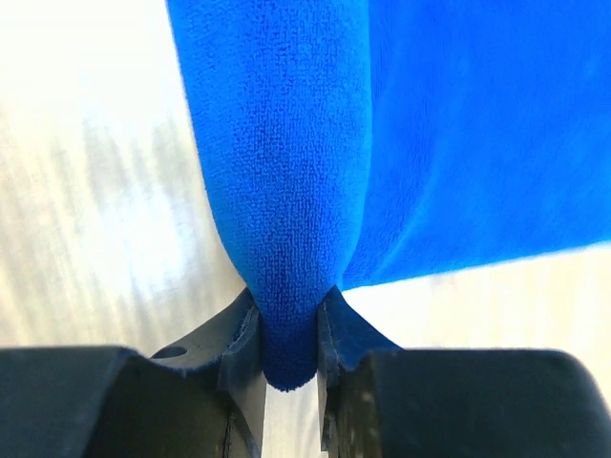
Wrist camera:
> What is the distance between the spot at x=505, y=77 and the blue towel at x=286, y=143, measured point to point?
12 cm or so.
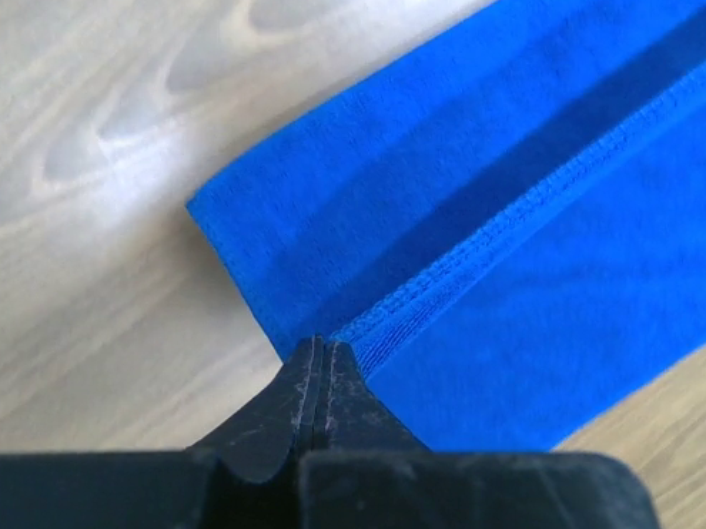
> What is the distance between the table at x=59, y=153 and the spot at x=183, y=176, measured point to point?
4 cm or so.
